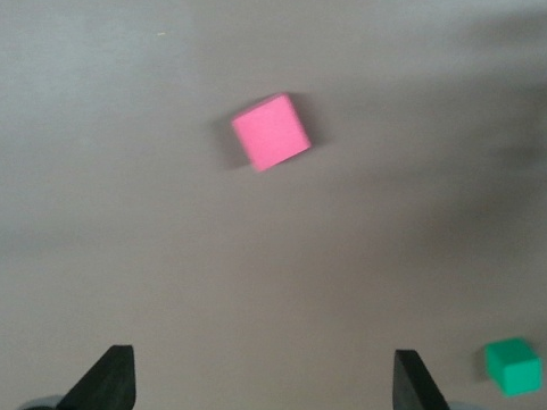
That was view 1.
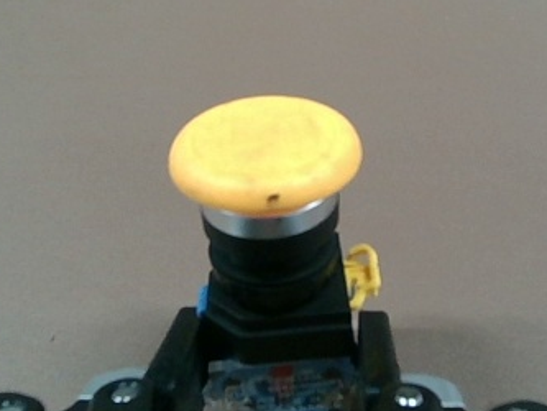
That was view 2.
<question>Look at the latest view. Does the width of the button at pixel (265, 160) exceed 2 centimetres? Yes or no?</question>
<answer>Yes.</answer>
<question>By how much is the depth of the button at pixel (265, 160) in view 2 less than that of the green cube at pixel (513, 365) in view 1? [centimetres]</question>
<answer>45.2 centimetres.</answer>
